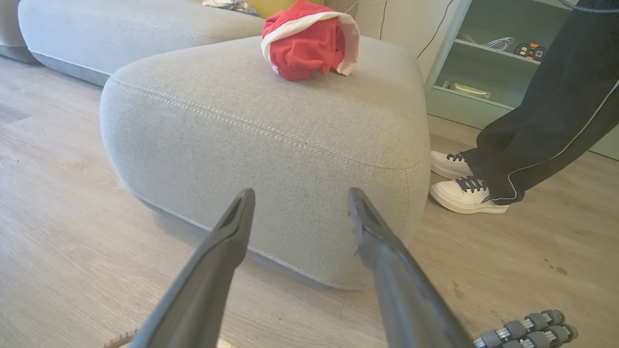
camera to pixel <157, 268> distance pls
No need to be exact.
0.47 m
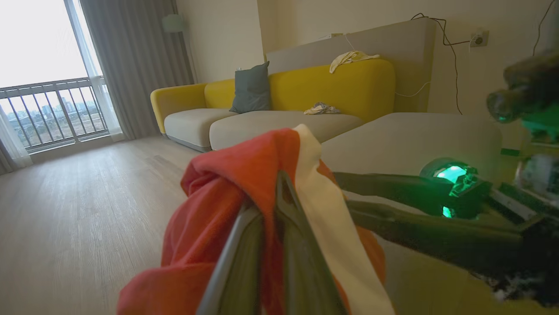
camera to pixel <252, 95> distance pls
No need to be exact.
1.91 m
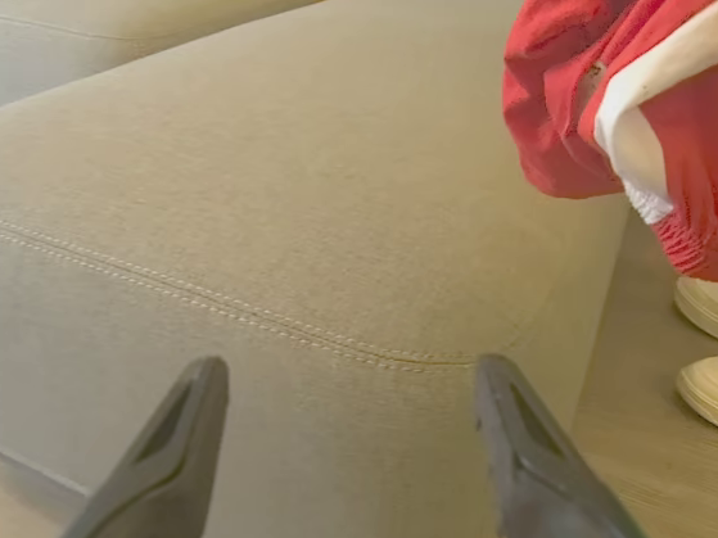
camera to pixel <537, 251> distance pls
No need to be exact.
0.42 m
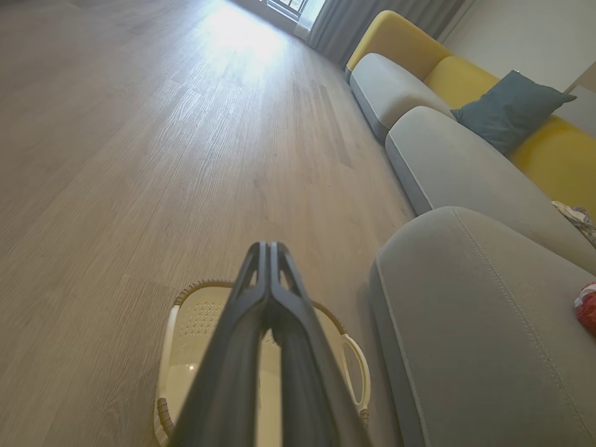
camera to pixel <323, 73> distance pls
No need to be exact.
2.53 m
